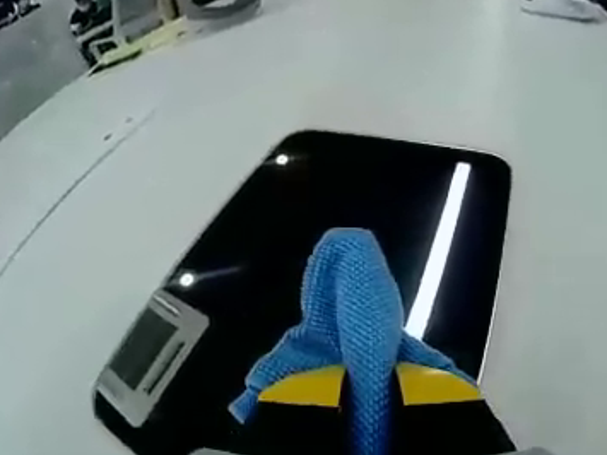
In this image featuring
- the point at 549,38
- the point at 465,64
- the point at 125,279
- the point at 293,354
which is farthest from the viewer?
the point at 549,38

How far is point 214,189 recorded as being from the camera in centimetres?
24.5

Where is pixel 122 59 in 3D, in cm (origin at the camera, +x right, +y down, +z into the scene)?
(-42.7, -36.6, 68.1)

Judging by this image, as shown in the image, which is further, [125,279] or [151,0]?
[151,0]

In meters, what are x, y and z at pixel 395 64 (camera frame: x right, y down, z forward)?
(0.090, -0.166, 0.332)

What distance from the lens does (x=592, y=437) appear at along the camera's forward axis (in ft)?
0.282

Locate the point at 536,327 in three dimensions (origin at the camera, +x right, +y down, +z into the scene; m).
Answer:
(0.096, 0.044, 0.126)

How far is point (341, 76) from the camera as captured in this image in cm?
33.1

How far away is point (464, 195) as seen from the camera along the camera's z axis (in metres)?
0.181

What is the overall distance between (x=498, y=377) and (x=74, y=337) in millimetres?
224

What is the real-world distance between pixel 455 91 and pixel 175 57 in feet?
1.622

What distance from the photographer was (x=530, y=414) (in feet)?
0.337

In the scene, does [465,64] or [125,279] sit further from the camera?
[465,64]

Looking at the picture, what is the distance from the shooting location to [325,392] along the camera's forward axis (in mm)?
88

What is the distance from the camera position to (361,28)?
0.443m

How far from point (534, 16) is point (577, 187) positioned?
44.0 cm

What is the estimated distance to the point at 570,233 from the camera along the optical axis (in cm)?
15.1

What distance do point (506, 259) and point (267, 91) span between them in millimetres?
276

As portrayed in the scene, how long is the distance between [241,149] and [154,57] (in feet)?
1.636

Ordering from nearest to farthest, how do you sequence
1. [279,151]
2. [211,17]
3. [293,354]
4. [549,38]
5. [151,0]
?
[293,354] < [279,151] < [549,38] < [211,17] < [151,0]

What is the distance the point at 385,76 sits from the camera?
1.027 feet

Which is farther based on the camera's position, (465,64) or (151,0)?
(151,0)

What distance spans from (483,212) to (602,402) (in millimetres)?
113
